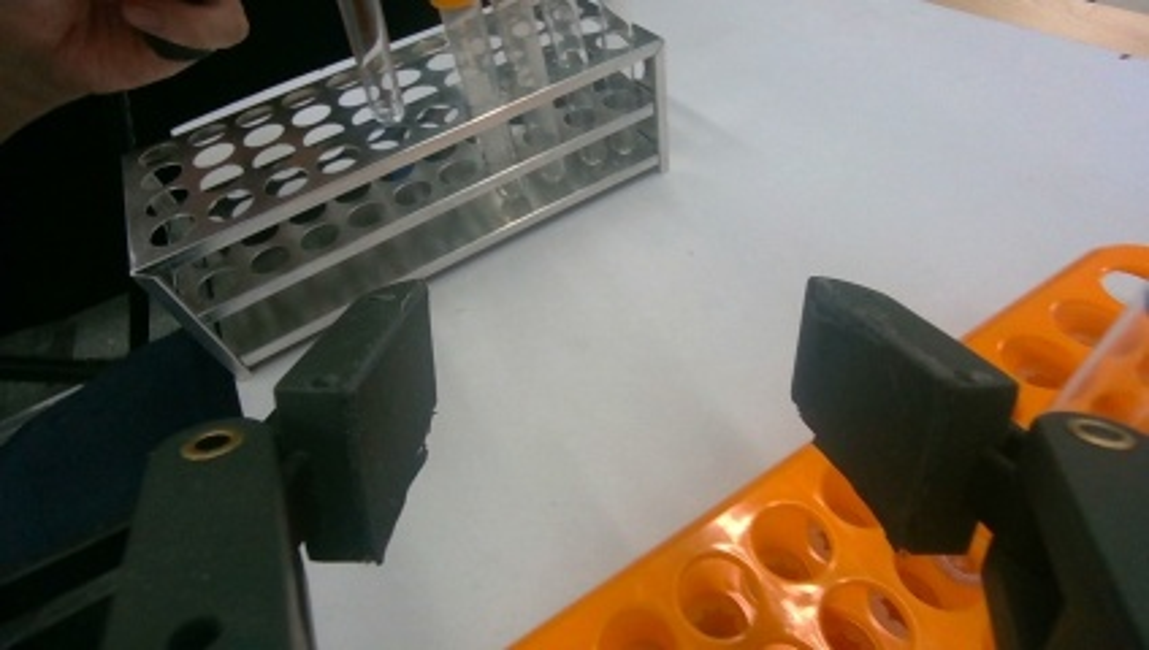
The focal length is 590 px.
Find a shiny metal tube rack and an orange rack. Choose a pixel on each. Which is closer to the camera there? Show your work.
Shiny metal tube rack: at (302, 204), depth ≈ 23.6 cm
Orange rack: at (779, 575), depth ≈ 13.8 cm
Comparison: 13.8 < 23.6
Closer: orange rack
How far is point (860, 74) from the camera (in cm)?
35.9
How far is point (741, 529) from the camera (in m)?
0.144
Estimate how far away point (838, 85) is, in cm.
35.5
